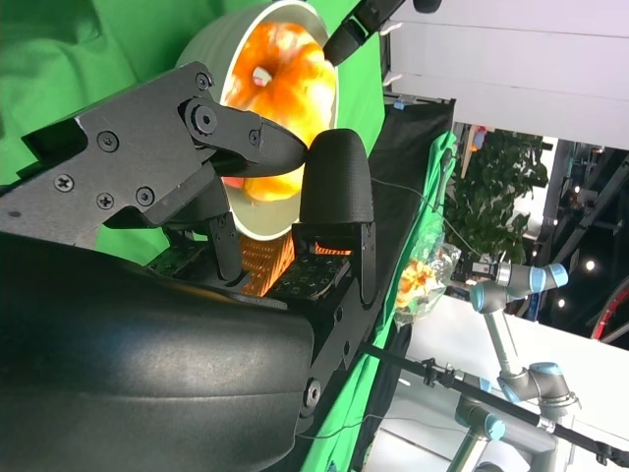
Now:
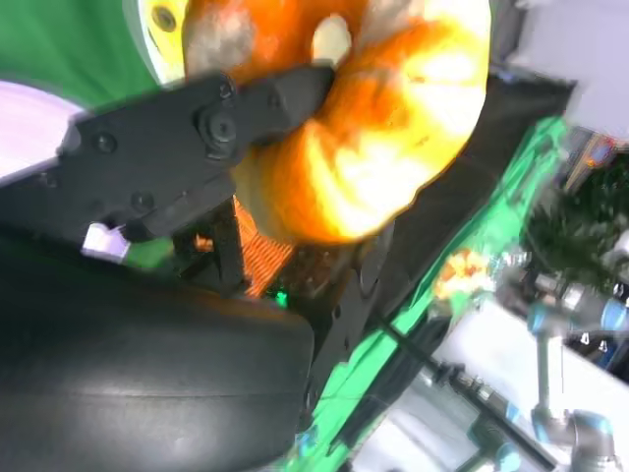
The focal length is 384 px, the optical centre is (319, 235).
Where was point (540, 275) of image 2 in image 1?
[474, 264]
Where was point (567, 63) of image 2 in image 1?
[434, 74]
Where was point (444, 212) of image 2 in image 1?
[386, 234]
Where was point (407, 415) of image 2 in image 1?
[398, 421]
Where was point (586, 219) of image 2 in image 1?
[485, 196]
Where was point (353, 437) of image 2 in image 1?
[360, 459]
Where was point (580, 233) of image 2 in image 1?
[484, 209]
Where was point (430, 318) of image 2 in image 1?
[399, 328]
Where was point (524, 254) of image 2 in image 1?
[458, 251]
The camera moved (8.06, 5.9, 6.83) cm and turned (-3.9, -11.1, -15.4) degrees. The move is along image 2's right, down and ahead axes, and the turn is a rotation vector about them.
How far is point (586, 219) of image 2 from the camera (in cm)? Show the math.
Match in image 1: (485, 196)
Lens distortion: small
Without the rotation = (485, 196) rotated by (3.9, 11.1, 15.4) degrees = (592, 226)
Disparity in y = 226 - 219 = 7 px, too small to triangulate
Depth by eye ~ 349.0 cm
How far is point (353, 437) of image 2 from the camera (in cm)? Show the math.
Match in image 1: (360, 459)
Lens distortion: small
Without the rotation = (360, 459) rotated by (3.9, 11.1, 15.4) degrees = (376, 443)
Disparity in x = 376 - 353 = 23 px
Pixels from centre = 376 - 319 = 57 px
Depth = (focal length * move right - pixels from centre * move ahead) / disparity = (384 * 8.06 - 57 * 6.83) / 23 = (3095.04 - 389.31) / 23 = 2705.73 / 23 = 117.6 cm
